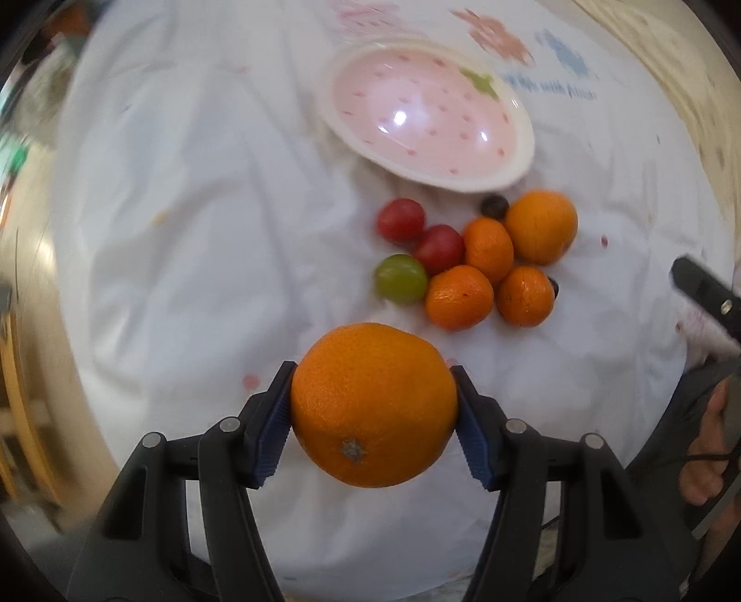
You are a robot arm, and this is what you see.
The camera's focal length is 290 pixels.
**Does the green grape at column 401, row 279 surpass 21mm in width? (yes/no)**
Yes.

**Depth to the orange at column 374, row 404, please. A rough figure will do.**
0.08m.

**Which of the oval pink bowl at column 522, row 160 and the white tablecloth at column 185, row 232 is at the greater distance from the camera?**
The oval pink bowl.

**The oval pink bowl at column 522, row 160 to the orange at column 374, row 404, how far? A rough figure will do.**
0.25m.

